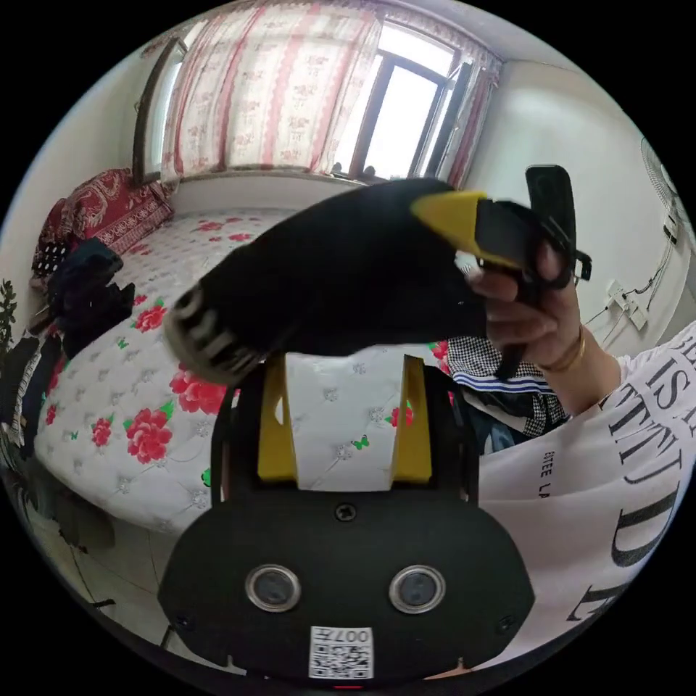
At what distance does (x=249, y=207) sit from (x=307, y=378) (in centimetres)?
210.3

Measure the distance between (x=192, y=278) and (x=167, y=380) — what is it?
60.2 centimetres

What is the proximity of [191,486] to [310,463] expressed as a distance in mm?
270

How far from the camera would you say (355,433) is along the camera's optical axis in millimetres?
475

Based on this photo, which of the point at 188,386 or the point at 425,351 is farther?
the point at 425,351

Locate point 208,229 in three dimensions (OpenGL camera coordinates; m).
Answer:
(-1.139, 0.993, -1.216)

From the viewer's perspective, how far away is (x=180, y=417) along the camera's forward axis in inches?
14.95

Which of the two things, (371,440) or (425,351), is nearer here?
(371,440)

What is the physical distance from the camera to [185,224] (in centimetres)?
126.3

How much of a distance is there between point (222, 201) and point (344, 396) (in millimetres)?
2283

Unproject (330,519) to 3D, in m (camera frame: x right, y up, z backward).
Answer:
(-0.005, -0.045, -0.044)

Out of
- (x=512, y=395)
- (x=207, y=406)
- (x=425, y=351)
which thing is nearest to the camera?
(x=207, y=406)

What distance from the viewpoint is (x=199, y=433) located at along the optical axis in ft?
1.222

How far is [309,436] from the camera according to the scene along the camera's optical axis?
442mm

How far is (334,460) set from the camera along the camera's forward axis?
41.6cm

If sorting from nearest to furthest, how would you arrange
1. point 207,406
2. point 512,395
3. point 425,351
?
point 207,406 < point 512,395 < point 425,351

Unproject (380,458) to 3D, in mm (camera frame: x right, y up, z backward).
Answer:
(73, -249, -442)

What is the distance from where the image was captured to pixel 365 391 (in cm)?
56.8

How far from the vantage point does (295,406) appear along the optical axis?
19.17 inches

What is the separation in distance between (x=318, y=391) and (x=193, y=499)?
0.402m

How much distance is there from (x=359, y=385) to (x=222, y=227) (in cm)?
169.0

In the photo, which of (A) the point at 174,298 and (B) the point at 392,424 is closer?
(B) the point at 392,424

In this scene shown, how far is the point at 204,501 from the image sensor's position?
27.8 centimetres
